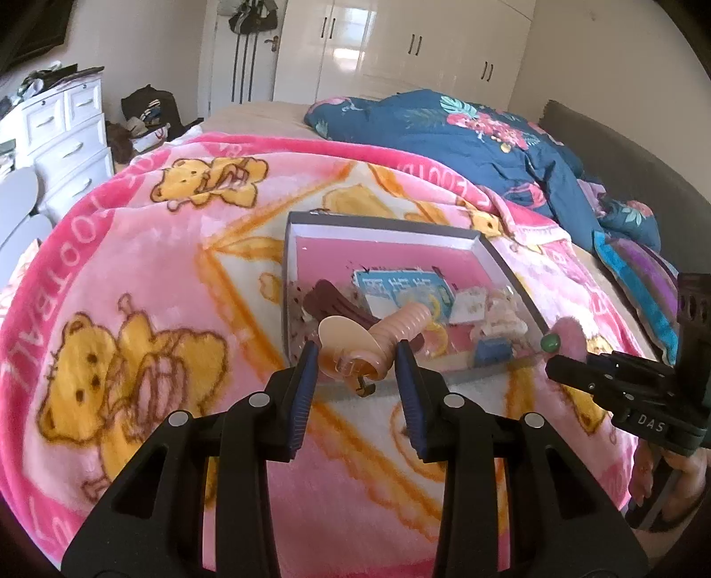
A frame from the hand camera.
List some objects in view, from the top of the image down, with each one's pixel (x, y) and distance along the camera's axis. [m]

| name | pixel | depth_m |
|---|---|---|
| blue floral duvet | [507, 154] | 0.538 |
| blue small box | [491, 351] | 0.241 |

